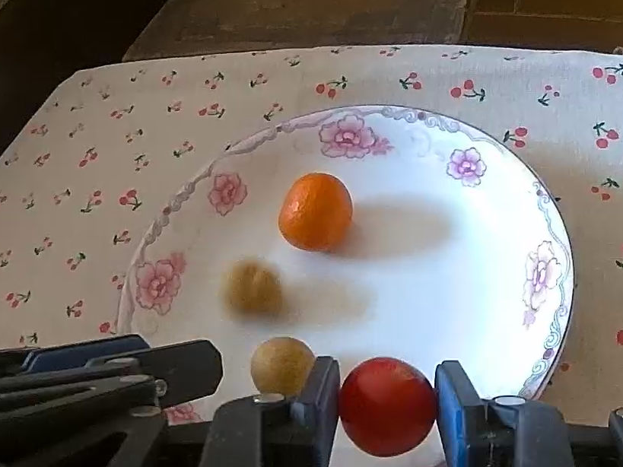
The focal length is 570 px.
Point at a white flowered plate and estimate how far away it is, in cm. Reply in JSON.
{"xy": [452, 259], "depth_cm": 23.7}
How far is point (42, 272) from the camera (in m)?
0.284
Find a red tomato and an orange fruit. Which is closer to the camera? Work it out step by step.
Red tomato: at (389, 404), depth ≈ 12.5 cm
Orange fruit: at (317, 208), depth ≈ 23.7 cm
Depths: 12.5 < 23.7
Closer: red tomato
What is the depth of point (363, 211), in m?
0.258
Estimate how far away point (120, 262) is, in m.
0.279
